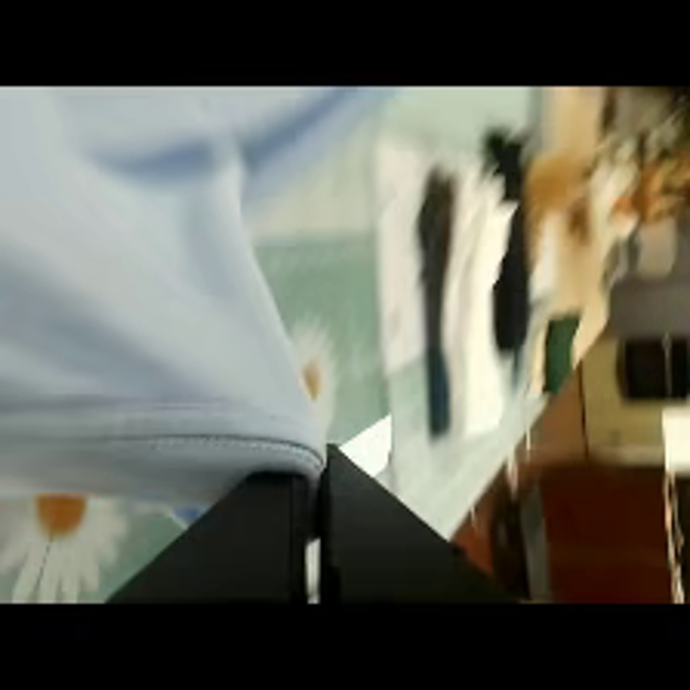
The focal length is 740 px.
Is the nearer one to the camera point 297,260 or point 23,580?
point 23,580

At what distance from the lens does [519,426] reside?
148.5 cm

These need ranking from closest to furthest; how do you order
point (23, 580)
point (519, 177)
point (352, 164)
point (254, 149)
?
point (23, 580) → point (254, 149) → point (352, 164) → point (519, 177)

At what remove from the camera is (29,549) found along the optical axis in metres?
0.42

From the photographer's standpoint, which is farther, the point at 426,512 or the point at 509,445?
the point at 509,445

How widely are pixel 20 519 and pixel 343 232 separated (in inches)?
18.32

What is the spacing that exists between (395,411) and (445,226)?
272mm

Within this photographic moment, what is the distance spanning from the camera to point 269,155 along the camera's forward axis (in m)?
0.65

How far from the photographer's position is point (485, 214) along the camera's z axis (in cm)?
102.6

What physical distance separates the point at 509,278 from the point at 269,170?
0.67 metres

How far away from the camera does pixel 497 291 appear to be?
3.822ft

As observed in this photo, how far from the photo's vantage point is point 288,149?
67.6cm

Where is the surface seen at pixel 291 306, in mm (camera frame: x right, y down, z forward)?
(-28, -47, 686)

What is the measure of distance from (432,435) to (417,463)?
7.2cm

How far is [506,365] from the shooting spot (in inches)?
53.65

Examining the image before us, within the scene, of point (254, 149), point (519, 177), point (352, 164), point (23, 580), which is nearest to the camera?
point (23, 580)

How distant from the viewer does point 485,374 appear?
108.7 cm

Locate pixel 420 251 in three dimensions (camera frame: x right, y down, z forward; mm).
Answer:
(133, -142, 992)

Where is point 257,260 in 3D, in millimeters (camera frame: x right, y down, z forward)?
(-55, -83, 633)

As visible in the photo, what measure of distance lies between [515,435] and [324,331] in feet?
2.75

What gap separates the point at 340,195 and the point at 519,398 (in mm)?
831

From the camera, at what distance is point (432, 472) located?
1.05 metres

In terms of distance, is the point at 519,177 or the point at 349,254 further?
the point at 519,177
